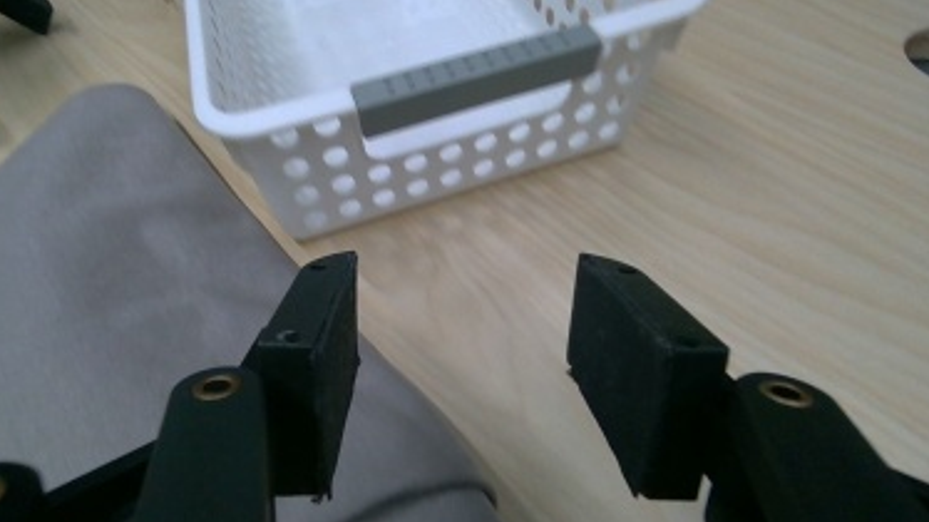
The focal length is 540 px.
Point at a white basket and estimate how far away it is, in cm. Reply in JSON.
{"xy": [341, 41], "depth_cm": 29.9}
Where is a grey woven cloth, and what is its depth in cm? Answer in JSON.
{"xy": [88, 282], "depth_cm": 17.5}
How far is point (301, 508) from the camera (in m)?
0.140
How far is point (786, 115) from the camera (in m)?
0.243
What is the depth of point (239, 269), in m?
0.199
